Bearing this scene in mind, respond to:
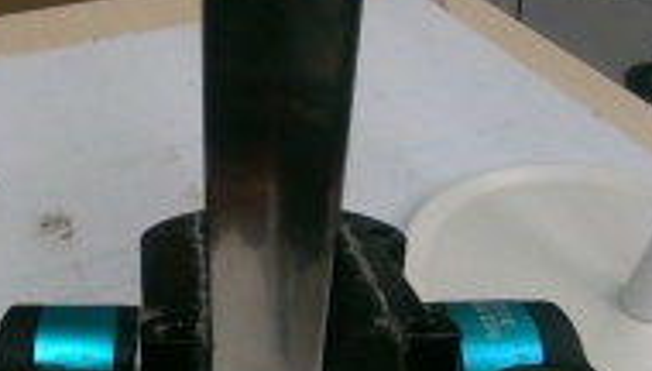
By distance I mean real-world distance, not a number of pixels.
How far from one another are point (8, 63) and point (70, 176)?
0.434ft

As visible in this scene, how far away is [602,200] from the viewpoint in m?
0.41

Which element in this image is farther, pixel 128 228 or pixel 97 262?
pixel 128 228

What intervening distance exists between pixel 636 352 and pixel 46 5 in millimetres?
1846

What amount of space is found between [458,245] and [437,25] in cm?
26.2

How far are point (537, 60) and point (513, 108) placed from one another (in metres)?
0.09

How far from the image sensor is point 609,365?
1.037 feet

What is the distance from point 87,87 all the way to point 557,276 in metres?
0.29

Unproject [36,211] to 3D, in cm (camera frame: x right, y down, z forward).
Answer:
(-14.5, 1.2, 35.7)

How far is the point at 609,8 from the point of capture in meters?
2.46

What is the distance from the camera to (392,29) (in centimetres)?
57.0

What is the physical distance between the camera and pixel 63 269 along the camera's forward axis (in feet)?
1.08

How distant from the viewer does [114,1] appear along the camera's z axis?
0.59 metres

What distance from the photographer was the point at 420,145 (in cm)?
44.9

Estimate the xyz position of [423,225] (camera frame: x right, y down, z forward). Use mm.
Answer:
(45, 20, 373)

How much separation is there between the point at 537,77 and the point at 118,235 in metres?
0.31

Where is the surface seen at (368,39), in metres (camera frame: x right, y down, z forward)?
(0.027, -0.102, 0.552)

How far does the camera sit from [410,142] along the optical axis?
45.0 cm

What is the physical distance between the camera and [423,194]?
0.41 m
